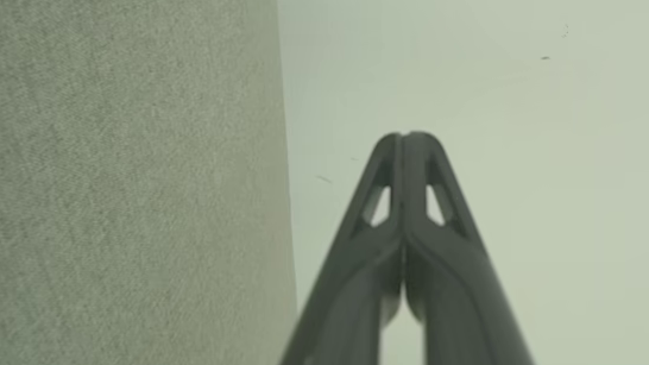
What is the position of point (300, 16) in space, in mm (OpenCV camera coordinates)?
(-26, -168, 572)

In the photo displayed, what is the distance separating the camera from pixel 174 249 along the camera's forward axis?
10.07 inches

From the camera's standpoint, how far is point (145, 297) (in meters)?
0.240

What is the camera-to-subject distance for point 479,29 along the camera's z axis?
0.524 metres

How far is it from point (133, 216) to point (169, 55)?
0.193ft

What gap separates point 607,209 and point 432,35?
0.864ft

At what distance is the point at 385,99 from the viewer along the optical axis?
593 millimetres

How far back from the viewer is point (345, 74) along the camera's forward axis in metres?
0.593

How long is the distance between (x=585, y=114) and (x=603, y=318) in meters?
0.262

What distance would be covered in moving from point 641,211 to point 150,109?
53.7cm

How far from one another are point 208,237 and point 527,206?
1.377 feet

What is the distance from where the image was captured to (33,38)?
5.93 inches

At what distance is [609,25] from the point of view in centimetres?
48.4

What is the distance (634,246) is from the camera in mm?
601

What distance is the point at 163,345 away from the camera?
266mm

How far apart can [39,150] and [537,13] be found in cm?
45.5

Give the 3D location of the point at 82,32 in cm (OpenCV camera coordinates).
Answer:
(-6.9, -4.3, 16.8)

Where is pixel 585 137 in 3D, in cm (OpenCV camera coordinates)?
(25.7, -4.3, 54.8)
